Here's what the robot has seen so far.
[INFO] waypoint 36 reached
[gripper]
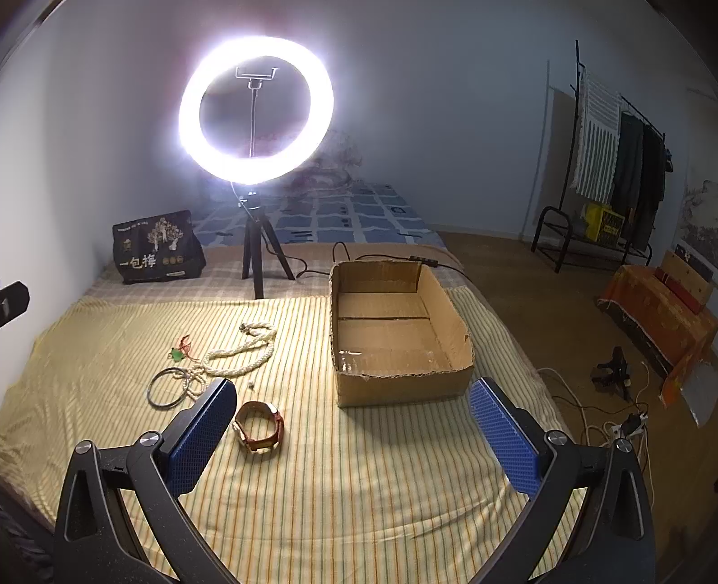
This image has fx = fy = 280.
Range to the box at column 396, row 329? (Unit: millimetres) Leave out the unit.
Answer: 437
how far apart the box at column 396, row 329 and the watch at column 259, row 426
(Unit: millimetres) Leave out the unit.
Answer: 253
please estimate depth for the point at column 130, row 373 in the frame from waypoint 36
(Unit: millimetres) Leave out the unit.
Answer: 303
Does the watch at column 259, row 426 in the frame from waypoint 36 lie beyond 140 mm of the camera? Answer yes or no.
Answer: Yes.
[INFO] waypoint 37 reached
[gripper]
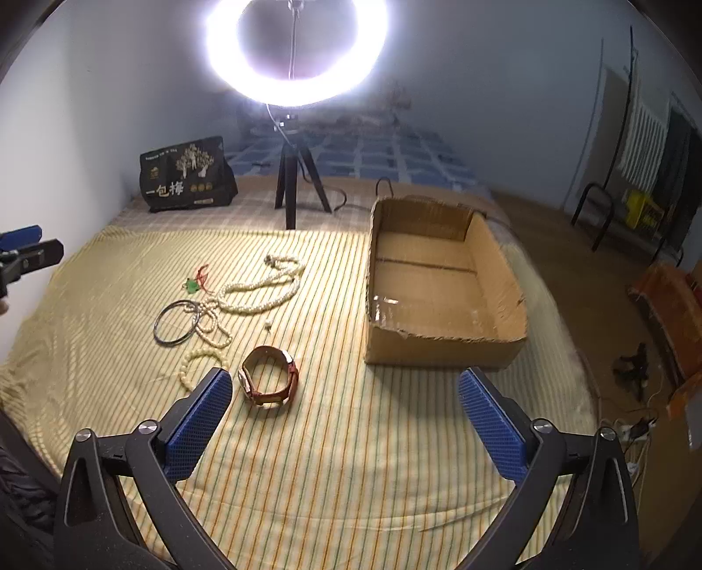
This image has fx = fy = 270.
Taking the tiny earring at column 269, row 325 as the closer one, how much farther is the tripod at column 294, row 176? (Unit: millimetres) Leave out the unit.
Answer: 106
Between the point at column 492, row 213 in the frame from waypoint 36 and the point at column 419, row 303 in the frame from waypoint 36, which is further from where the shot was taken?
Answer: point at column 492, row 213 in the frame from waypoint 36
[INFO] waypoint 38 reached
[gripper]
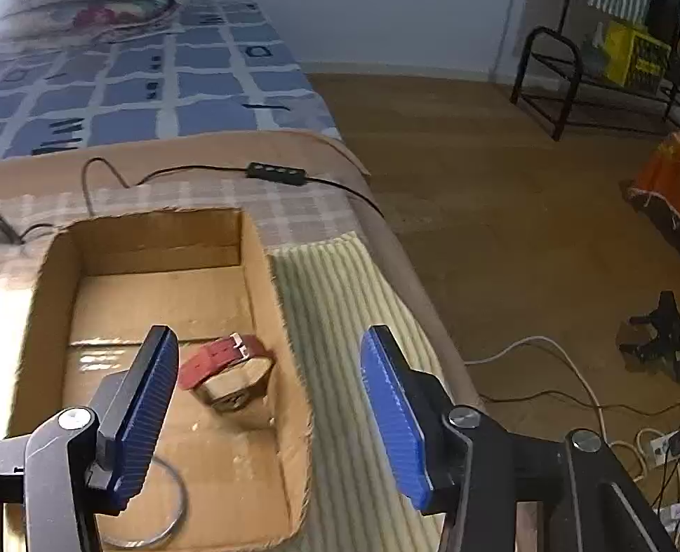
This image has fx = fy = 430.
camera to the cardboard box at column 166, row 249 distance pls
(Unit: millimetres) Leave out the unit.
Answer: 354
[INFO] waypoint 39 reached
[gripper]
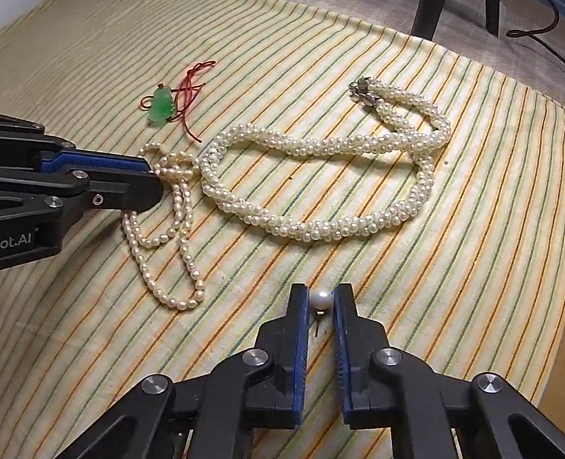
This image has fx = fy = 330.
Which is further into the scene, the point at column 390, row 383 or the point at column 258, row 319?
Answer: point at column 258, row 319
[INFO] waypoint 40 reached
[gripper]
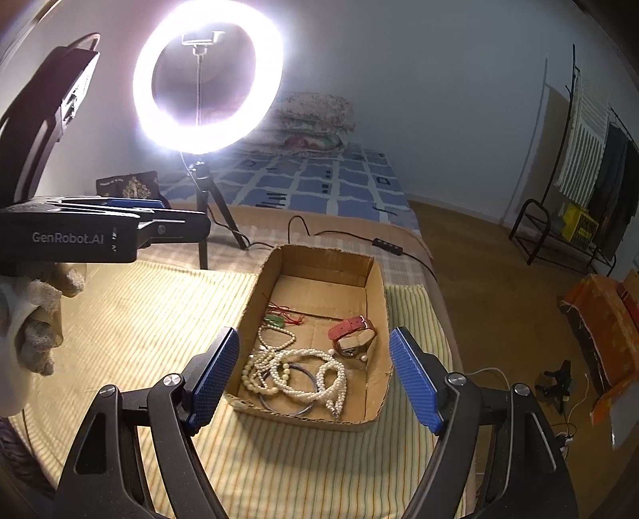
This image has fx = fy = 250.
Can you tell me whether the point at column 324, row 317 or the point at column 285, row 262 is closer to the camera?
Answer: point at column 324, row 317
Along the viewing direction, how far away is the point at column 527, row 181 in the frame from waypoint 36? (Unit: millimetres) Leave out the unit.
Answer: 1706
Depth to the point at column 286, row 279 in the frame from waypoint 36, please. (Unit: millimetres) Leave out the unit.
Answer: 562
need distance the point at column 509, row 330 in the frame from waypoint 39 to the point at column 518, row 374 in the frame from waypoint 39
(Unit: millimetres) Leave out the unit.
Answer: 21
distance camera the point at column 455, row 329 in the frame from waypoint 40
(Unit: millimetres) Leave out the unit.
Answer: 793
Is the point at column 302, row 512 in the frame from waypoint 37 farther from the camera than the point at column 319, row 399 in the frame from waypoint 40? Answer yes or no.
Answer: No.
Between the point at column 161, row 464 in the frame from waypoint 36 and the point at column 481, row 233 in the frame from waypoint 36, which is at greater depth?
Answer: point at column 481, row 233 in the frame from waypoint 36
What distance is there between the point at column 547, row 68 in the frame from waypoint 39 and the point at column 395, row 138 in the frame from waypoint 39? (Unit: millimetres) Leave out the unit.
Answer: 198
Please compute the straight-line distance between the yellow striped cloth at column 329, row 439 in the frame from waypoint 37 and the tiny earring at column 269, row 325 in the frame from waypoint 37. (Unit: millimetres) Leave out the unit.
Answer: 145
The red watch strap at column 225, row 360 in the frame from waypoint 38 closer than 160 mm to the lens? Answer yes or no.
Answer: No.
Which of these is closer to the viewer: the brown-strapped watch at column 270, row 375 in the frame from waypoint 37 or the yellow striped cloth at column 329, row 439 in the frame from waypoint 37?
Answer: yellow striped cloth
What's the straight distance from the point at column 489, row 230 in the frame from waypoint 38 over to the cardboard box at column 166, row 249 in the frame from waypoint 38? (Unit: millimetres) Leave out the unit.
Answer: 886
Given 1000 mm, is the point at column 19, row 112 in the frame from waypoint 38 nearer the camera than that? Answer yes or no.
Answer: Yes.
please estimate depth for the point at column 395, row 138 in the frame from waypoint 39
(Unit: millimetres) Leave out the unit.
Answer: 148
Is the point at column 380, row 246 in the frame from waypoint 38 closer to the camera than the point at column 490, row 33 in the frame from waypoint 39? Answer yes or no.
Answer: No.
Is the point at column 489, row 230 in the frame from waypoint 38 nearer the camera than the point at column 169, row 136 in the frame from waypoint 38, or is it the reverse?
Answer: point at column 169, row 136 in the frame from waypoint 38
